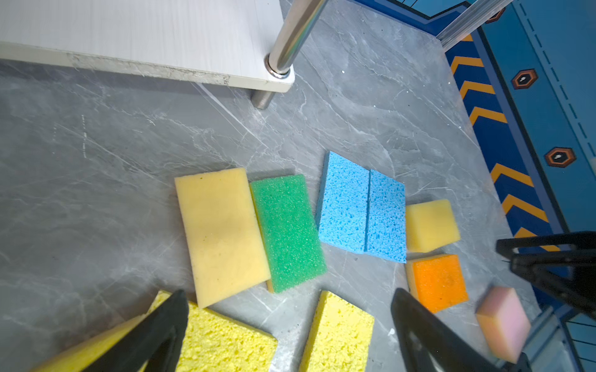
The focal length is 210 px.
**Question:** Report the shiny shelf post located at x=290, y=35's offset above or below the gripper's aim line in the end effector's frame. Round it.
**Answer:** up by 12 centimetres

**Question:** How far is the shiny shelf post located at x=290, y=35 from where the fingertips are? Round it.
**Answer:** 20 centimetres

